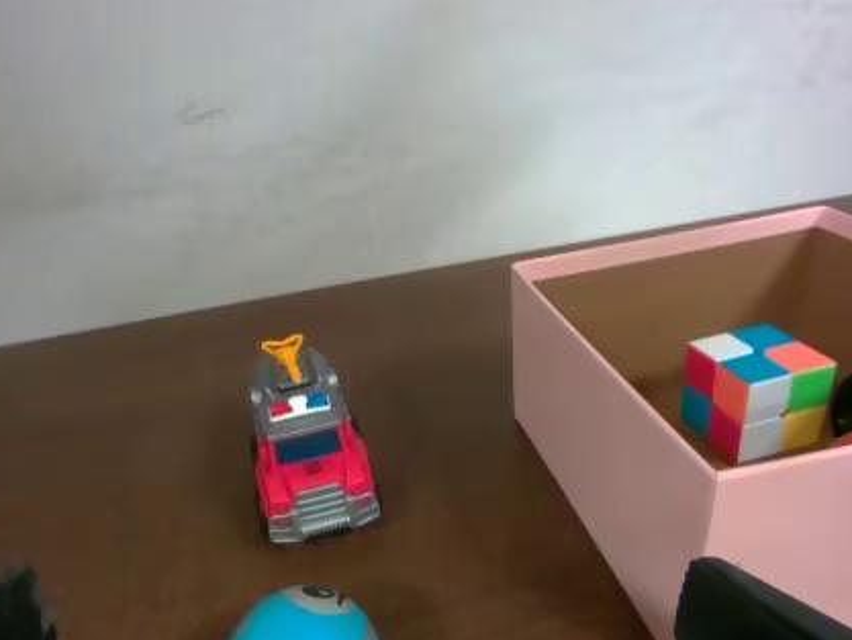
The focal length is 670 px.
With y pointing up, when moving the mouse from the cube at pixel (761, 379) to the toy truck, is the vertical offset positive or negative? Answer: negative
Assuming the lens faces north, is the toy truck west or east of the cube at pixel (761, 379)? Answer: west
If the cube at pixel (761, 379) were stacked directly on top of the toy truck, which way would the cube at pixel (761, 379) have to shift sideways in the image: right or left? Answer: left
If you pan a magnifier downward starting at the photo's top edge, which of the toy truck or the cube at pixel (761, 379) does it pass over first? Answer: the cube
